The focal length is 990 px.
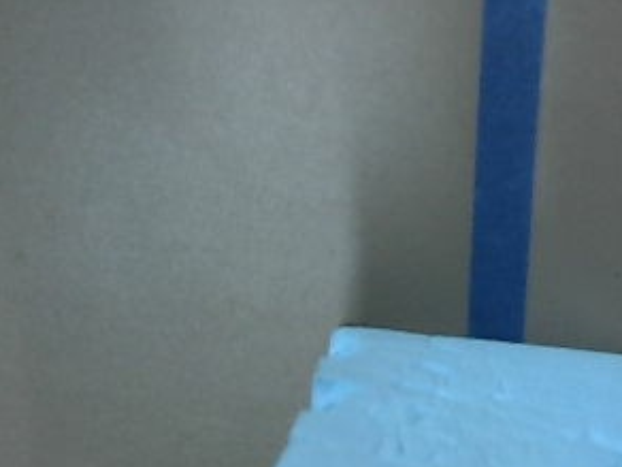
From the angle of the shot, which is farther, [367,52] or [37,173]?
[37,173]

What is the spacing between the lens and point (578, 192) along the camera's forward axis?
0.164 metres

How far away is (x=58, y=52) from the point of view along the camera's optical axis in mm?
177

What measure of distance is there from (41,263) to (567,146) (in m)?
0.100

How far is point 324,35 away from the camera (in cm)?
16.5

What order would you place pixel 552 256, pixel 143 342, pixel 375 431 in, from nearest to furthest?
pixel 375 431 → pixel 552 256 → pixel 143 342

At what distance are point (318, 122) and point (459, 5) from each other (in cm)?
3.1

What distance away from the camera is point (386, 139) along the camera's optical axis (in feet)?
0.553

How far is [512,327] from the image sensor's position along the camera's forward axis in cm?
17.5

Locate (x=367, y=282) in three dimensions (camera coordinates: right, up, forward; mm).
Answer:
(10, -9, 178)

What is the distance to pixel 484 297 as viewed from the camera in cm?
17.4

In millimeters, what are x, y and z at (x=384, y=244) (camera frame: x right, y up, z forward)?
(13, -2, 175)

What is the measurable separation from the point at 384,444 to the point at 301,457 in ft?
0.041

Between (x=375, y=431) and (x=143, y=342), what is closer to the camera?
(x=375, y=431)

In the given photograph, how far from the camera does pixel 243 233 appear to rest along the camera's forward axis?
181 millimetres

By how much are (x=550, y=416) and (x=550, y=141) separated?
0.148ft

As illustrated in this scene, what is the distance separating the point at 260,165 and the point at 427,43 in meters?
0.036

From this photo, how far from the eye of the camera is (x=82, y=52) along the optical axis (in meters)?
0.176

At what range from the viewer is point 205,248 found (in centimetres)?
18.3

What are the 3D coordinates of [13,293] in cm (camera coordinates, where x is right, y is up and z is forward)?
(-5.7, -1.1, 19.5)

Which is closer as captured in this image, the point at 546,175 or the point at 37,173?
the point at 546,175

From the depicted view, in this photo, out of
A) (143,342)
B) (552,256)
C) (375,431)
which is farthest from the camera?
(143,342)

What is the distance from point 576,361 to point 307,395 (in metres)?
0.051
